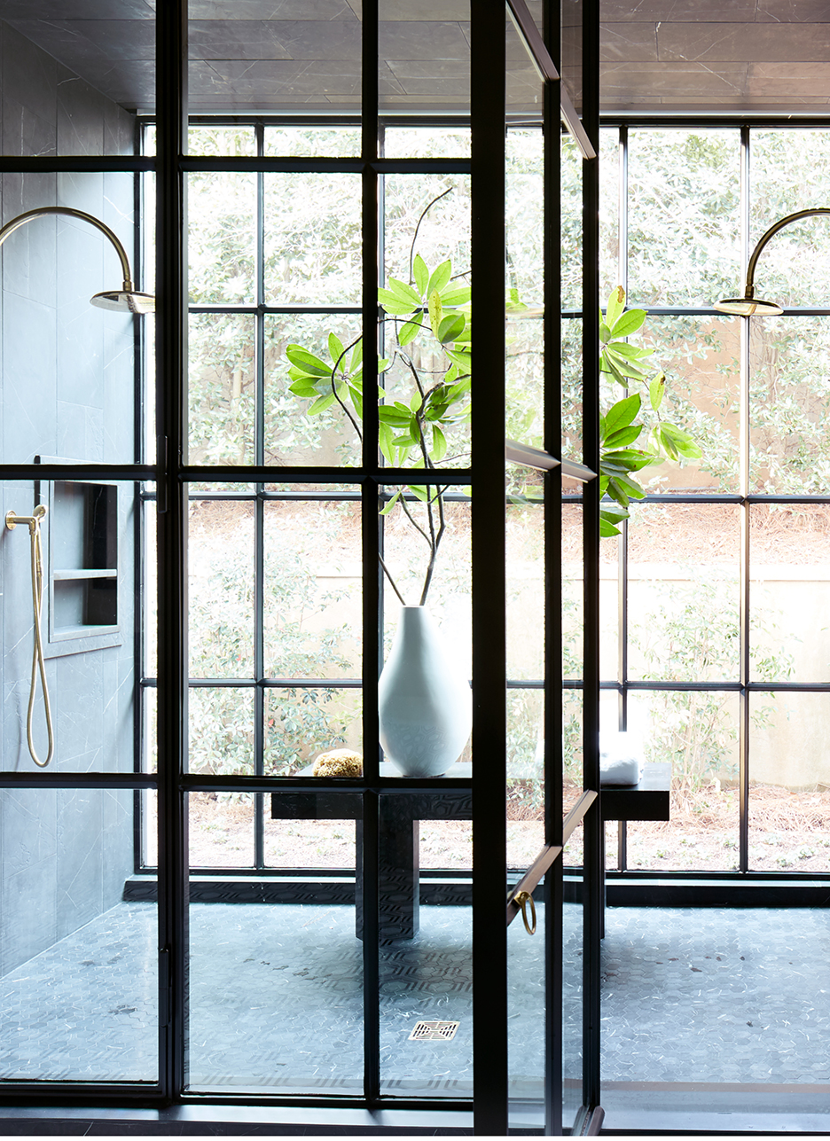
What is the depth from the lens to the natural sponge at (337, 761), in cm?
207.2
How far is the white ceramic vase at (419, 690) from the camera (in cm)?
207.6
